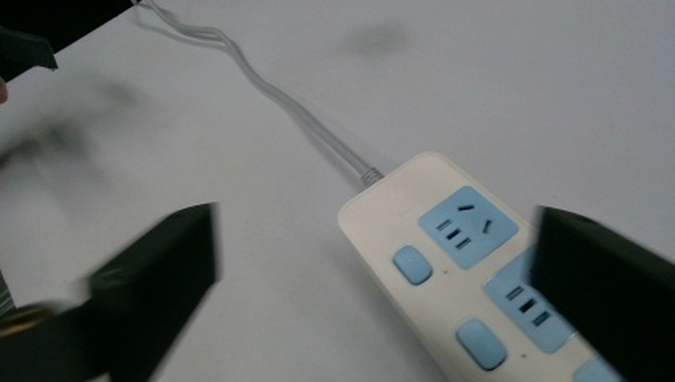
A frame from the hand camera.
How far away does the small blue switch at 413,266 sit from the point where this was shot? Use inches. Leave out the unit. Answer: 6
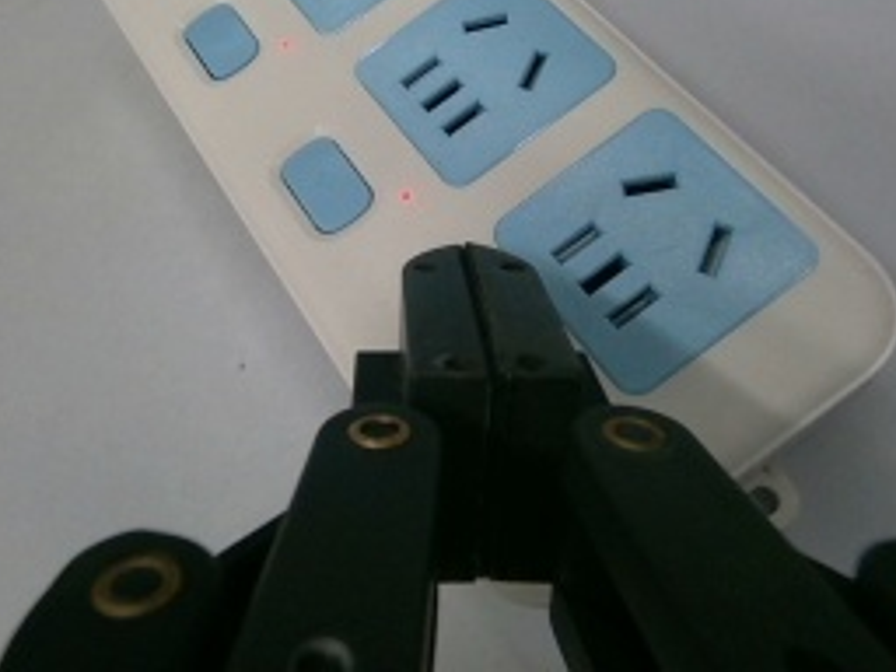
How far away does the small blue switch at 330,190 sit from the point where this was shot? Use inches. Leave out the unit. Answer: 5
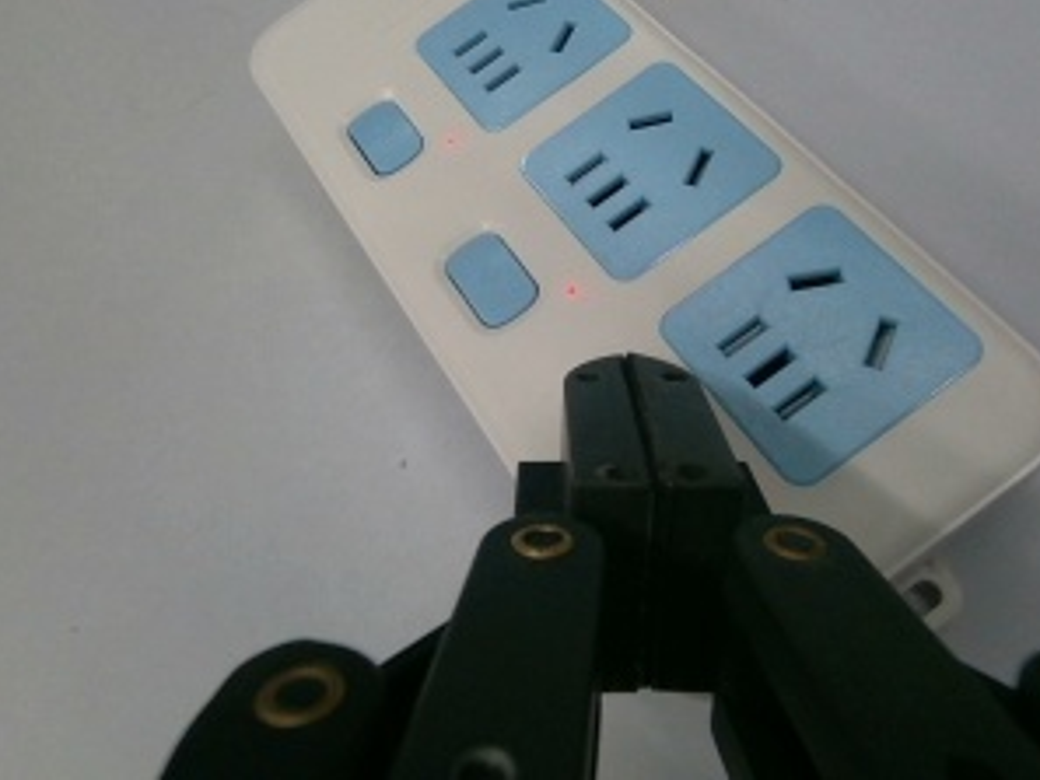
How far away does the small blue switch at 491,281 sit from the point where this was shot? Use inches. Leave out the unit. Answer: 5
